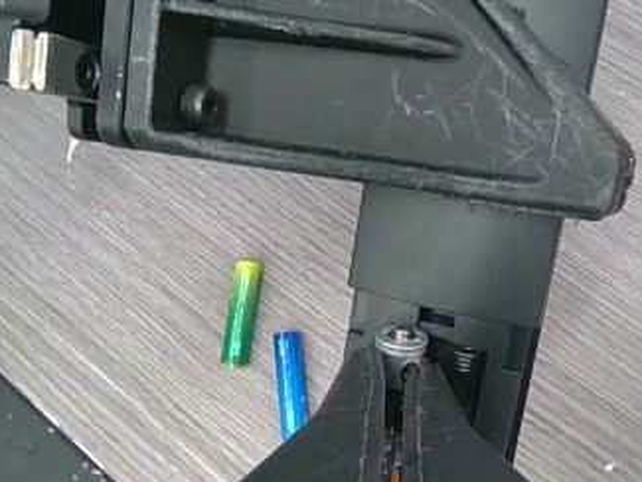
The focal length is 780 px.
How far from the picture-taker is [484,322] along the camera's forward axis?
14.0 centimetres

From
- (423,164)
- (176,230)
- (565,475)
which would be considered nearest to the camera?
(423,164)

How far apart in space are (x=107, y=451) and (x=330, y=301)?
113mm

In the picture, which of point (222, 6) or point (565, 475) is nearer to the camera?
point (222, 6)

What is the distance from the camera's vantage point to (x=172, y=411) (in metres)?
0.324

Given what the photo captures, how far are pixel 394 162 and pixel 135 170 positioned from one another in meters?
0.242

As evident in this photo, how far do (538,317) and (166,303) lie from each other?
22.3cm

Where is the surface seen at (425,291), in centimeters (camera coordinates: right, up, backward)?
(1.9, -0.9, -14.1)

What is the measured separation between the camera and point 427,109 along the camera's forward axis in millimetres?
131

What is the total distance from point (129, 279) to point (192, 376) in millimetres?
52

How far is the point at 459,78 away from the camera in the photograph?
129mm

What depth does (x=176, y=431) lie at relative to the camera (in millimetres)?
322

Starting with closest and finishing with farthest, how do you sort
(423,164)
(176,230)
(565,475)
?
(423,164), (565,475), (176,230)

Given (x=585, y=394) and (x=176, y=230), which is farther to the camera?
(x=176, y=230)

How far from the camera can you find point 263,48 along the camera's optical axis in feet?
0.458

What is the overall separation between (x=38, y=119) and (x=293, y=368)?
0.173 metres

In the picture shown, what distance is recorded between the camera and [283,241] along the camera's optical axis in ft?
1.072

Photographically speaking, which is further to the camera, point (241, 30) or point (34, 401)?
point (34, 401)

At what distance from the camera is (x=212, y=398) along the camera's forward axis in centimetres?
32.1

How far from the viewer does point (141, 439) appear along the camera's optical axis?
32.5cm

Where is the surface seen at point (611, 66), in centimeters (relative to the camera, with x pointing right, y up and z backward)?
(11.7, 7.0, -30.4)

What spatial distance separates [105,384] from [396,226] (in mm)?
228

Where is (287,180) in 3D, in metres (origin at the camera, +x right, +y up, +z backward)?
(-0.013, 0.025, -0.332)
